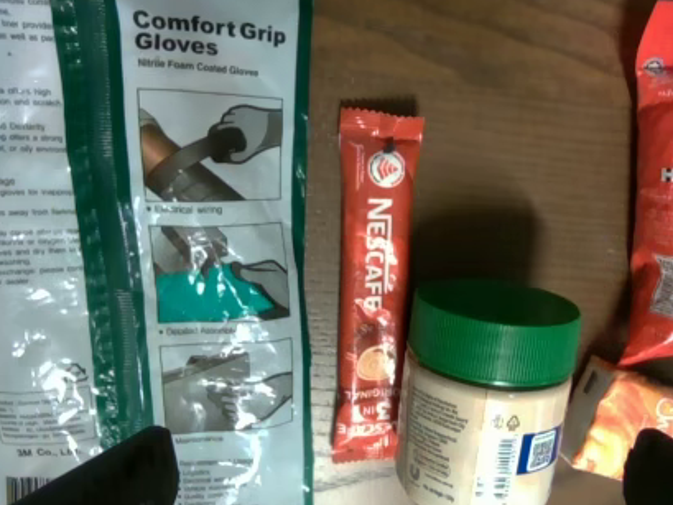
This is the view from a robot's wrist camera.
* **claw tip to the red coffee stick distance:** 5 in
